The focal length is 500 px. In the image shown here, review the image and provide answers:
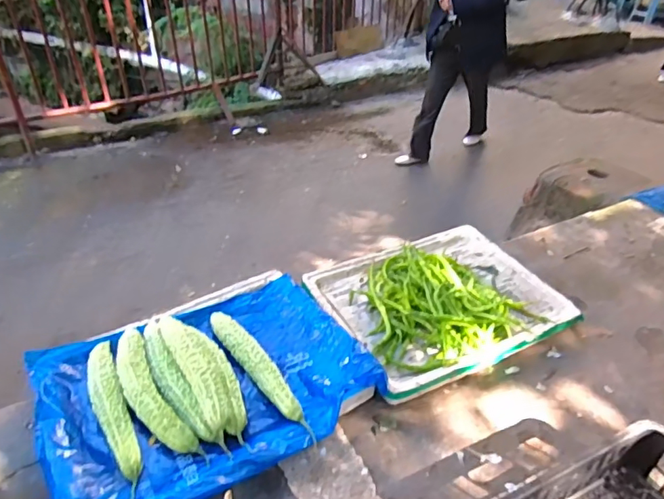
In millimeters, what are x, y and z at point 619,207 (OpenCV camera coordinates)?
(993, -144, 1733)

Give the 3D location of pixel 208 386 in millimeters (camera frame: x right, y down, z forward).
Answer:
(-235, 259, 953)

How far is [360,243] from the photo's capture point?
2.607 metres

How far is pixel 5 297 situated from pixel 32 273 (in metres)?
0.184

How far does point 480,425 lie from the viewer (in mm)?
1043

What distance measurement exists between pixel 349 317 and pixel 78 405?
2.001 feet

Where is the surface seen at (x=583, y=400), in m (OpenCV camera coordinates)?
(0.551, 0.330, 1.098)

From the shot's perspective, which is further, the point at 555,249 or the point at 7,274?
the point at 7,274

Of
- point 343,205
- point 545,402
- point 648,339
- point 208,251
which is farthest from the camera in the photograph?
point 343,205

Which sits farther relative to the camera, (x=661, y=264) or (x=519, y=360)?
(x=661, y=264)

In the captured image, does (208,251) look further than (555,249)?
Yes

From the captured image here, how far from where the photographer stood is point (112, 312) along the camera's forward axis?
2.077 metres

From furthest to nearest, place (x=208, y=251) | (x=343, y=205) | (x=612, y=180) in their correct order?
(x=343, y=205) > (x=208, y=251) > (x=612, y=180)

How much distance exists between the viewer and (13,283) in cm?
217.5

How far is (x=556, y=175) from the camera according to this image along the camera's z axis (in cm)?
208.0

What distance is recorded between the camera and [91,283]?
2268 mm

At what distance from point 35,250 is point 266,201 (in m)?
1.168

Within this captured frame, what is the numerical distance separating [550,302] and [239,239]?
165.0 cm

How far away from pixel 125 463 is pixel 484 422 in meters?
0.702

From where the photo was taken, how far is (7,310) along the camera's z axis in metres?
2.009

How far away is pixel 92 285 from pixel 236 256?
2.150 ft

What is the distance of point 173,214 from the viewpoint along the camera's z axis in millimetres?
2794

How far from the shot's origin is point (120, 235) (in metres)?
2.638
